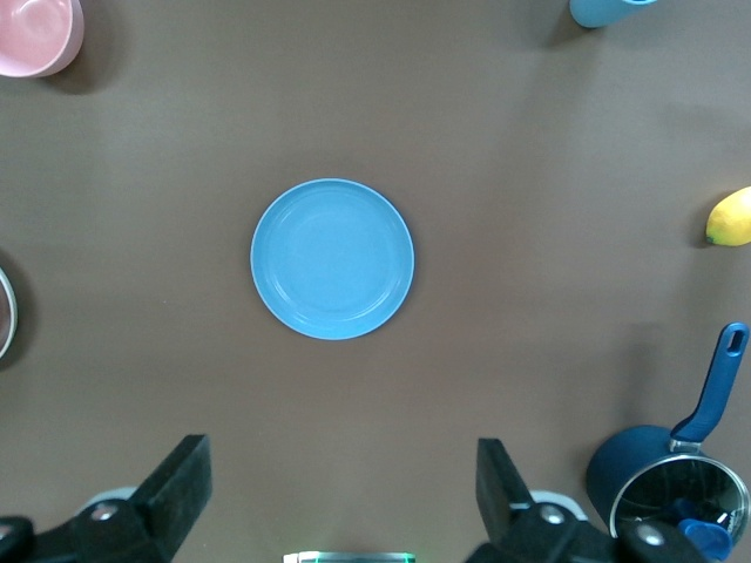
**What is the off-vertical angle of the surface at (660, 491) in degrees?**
86

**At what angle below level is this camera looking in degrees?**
78

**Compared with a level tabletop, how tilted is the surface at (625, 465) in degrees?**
84

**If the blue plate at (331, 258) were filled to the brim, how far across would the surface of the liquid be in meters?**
0.185

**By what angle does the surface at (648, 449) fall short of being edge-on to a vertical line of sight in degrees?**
7

